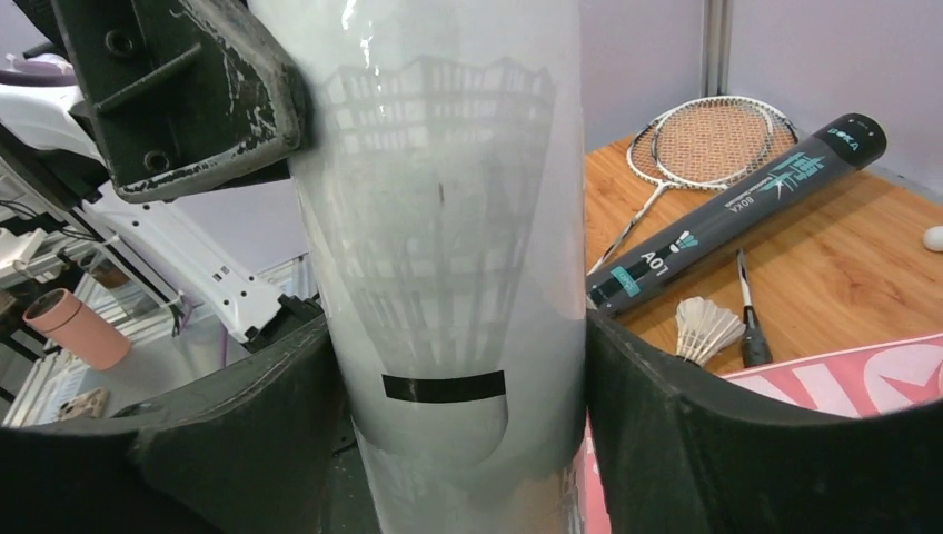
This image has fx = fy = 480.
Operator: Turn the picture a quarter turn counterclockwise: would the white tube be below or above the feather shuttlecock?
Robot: Below
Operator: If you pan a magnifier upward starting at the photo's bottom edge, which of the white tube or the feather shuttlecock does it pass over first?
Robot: The feather shuttlecock
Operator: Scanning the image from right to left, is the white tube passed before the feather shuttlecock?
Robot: No
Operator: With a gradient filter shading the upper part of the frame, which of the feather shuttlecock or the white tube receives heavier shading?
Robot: The white tube
